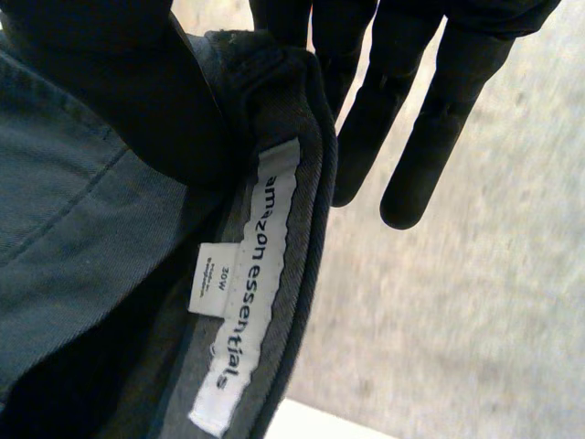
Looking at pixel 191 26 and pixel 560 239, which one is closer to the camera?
pixel 560 239

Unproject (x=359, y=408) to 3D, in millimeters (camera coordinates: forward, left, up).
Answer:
(642, -126, -344)

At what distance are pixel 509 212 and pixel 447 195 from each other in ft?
0.311

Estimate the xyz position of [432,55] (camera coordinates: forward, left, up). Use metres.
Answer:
(0.602, -0.242, 0.271)

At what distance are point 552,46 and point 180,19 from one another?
0.710 metres

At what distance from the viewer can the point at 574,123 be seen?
530 millimetres

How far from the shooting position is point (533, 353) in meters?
0.545

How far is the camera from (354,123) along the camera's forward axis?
0.138m

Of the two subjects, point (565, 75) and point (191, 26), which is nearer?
point (565, 75)

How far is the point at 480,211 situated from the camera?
57.5 centimetres

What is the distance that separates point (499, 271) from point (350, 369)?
0.994ft

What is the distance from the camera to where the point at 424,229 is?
1.986 ft

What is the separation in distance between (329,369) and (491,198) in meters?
0.407

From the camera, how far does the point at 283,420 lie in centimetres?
64.7

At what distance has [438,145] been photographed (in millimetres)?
125

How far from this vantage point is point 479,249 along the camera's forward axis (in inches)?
22.62

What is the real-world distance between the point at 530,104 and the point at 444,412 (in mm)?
511

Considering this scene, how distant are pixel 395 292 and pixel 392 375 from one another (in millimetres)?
145

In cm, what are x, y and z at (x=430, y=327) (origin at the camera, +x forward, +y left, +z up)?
(59.9, -23.7, -18.6)

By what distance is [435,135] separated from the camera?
12.4 centimetres
